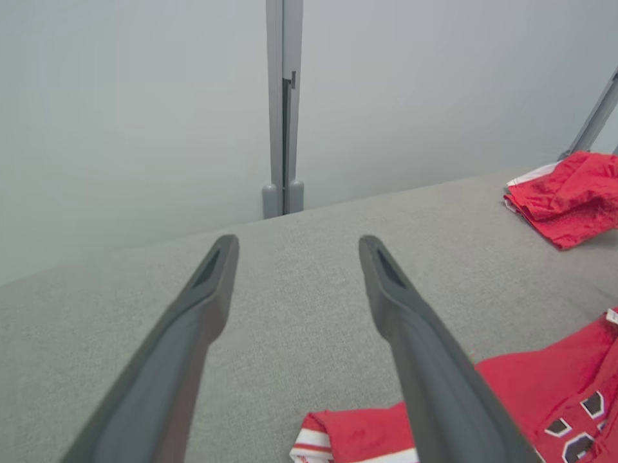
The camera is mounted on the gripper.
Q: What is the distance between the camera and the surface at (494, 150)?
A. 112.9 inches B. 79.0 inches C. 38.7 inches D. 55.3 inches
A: C. 38.7 inches
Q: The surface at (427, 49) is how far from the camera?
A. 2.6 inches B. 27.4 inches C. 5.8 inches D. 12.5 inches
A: B. 27.4 inches
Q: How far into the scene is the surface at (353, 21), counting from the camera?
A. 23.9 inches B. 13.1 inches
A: A. 23.9 inches
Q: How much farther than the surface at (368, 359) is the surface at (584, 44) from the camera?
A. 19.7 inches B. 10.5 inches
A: A. 19.7 inches
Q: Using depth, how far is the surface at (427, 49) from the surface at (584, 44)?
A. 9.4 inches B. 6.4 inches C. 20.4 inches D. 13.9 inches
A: C. 20.4 inches
